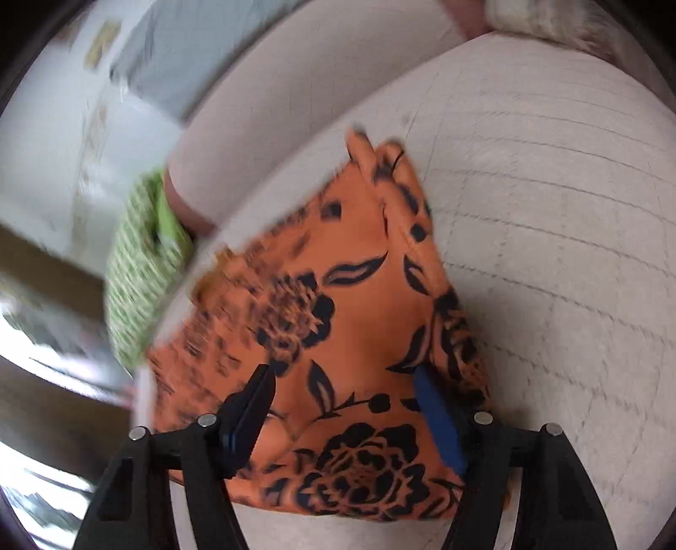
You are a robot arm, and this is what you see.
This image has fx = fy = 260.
How far from the camera would you say point 557,220 is, in millimetres? Answer in a sentence.
The distance between the lens and point 557,220 is 94 mm.
How far is it from point 483,369 over to point 335,507, in millimetres? Answer in a sentence.
distance from point 483,369 to point 335,507 is roughly 95 mm
Is the separation between point 472,286 and the camera under 200 mm?
yes
Check if point 335,507 is closer to camera than point 308,399.
yes
Along the viewing direction, how far away is point 374,504, in millimetres? Answer in a sentence.
Relative to the camera, point 374,504 sits at a depth of 88 mm.
